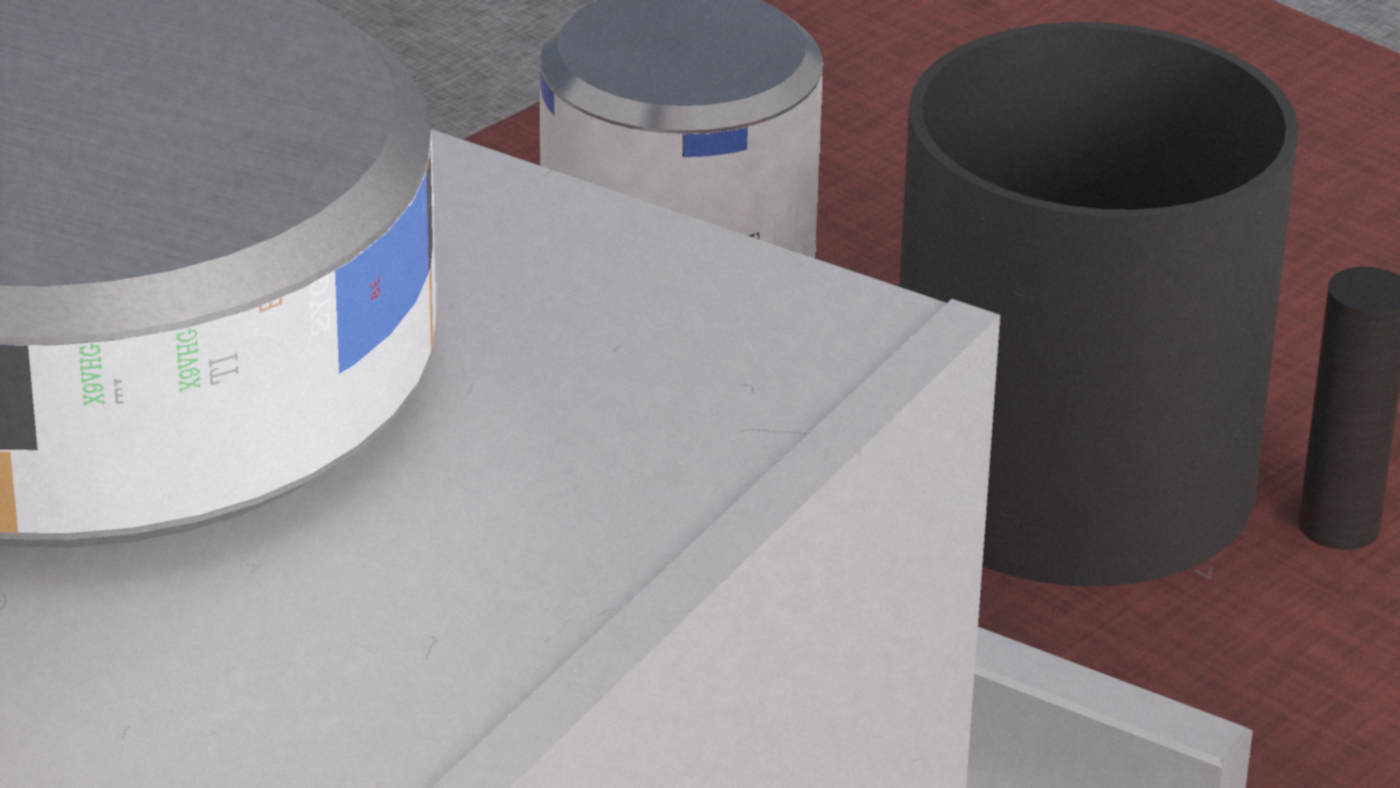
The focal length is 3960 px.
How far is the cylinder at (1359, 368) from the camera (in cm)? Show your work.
True span ≈ 7.2 cm
Edges: (1337, 549), (1372, 267)
Span in pixels = sqrt((1372 - 1337)^2 + (549 - 267)^2) = 284 px
Depth = focal length * true span / span in pixels = 3960 * 7.2 / 284 = 100.4 cm
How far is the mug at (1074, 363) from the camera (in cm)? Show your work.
True span ≈ 13.8 cm
Edges: (1049, 582), (1115, 24)
Span in pixels = sqrt((1115 - 1049)^2 + (582 - 24)^2) = 562 px
Depth = focal length * true span / span in pixels = 3960 * 13.8 / 562 = 97.2 cm
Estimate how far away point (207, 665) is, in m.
0.431
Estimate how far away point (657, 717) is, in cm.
44.1
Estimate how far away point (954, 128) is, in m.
0.969
